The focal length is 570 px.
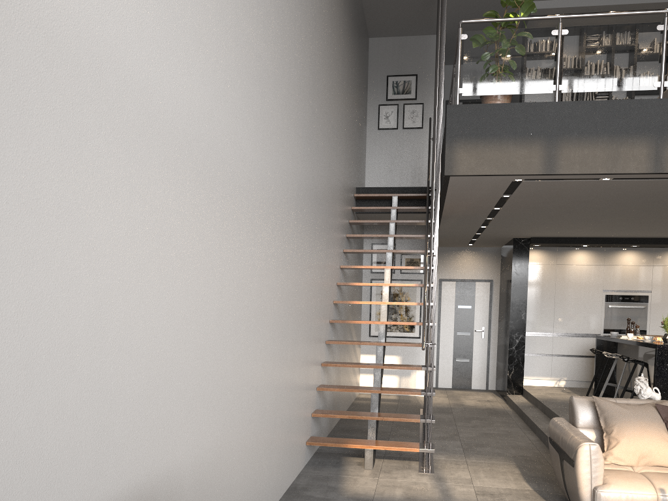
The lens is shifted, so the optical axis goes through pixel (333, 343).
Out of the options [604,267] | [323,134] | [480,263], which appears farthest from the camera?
[480,263]

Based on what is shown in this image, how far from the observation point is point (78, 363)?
1.74 metres

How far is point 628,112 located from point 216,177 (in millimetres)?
3726

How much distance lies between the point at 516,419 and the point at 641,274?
3.51 metres

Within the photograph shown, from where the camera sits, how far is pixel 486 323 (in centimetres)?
1062

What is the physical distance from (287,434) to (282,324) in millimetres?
903

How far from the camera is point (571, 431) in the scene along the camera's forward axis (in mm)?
4159

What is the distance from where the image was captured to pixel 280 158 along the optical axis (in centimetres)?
403

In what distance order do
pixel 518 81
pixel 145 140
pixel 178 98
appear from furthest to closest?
pixel 518 81 → pixel 178 98 → pixel 145 140

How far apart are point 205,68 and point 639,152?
376 cm

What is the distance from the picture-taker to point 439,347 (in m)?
10.8

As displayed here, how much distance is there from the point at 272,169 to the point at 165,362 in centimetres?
198

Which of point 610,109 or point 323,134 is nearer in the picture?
point 610,109

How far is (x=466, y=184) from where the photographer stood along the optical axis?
534cm

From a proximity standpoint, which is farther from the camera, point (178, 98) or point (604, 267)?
point (604, 267)

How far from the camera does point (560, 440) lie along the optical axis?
427 centimetres

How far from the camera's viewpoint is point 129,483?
2073 millimetres

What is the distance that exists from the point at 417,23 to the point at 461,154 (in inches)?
207

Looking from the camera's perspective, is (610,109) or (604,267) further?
(604,267)

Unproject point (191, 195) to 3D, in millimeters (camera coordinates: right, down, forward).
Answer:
(-633, -657, 2534)

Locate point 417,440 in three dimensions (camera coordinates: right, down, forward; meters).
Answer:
(0.94, 1.09, 6.42)

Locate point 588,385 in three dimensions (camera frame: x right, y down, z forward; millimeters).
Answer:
(4205, 689, 9426)

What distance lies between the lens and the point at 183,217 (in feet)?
8.07
